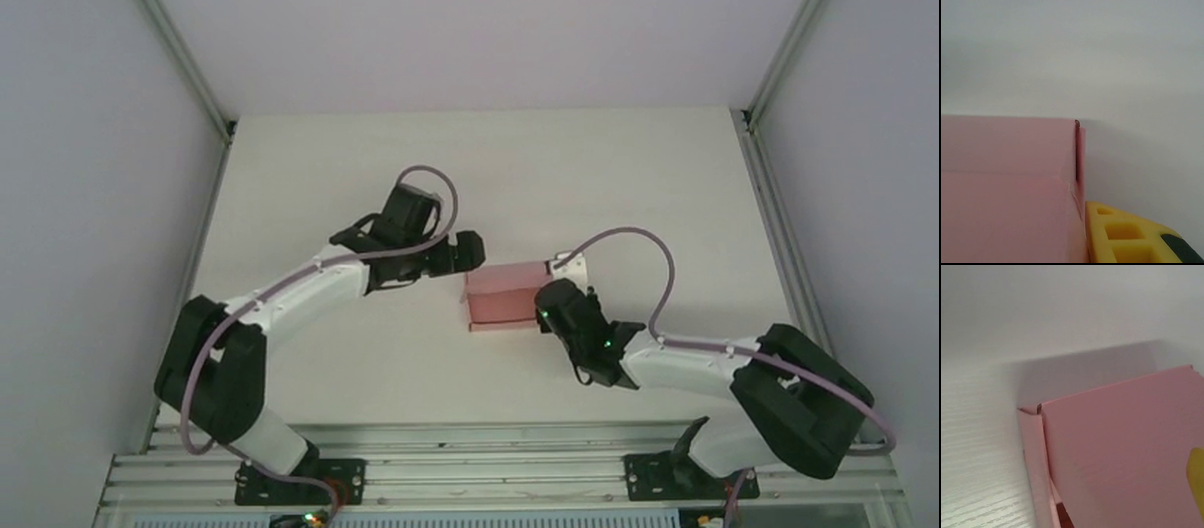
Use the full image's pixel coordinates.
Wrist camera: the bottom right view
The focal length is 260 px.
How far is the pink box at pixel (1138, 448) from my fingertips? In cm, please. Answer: about 7.5 cm
